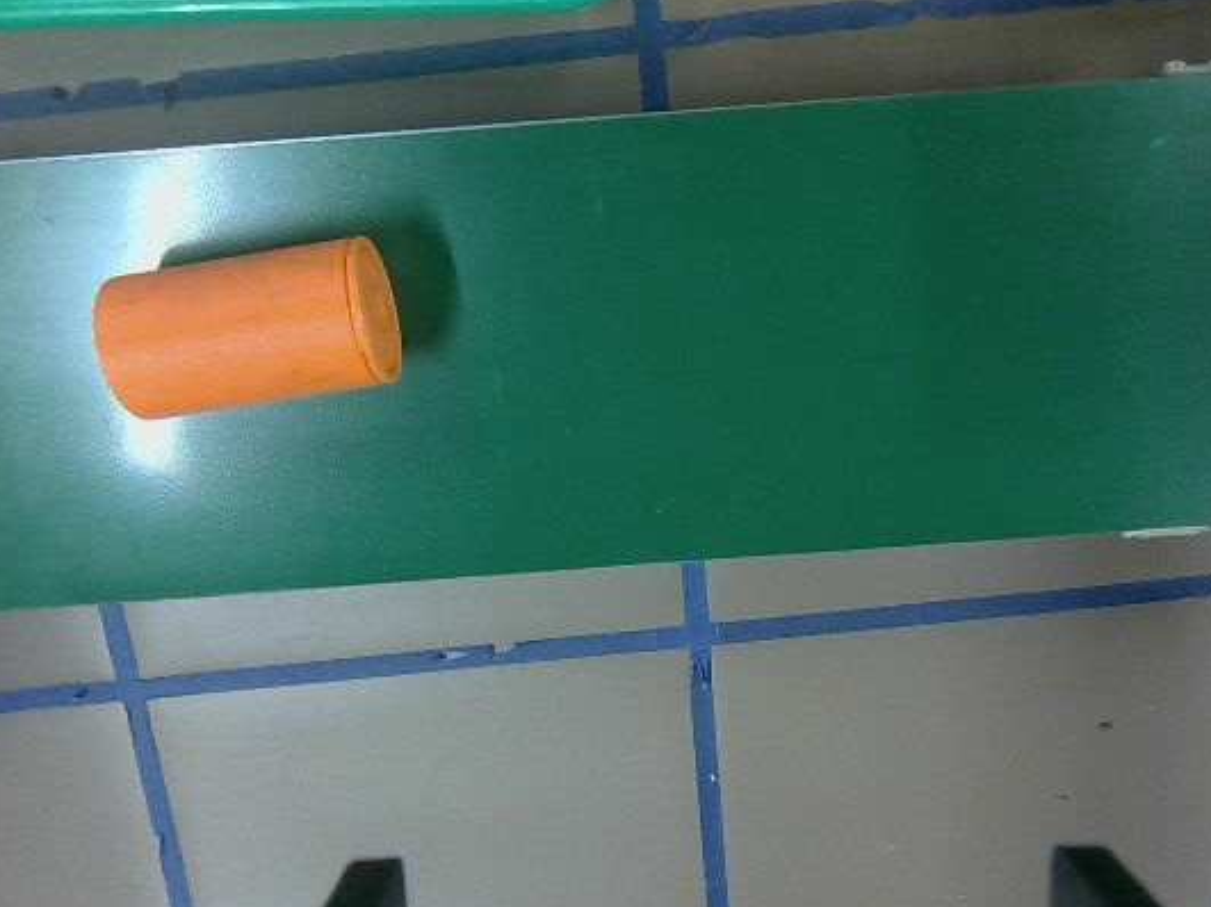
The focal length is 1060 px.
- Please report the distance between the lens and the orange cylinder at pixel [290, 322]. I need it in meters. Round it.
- 0.32 m
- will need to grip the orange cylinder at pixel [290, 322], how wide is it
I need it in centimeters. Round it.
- 4 cm
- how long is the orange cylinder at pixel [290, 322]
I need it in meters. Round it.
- 0.09 m
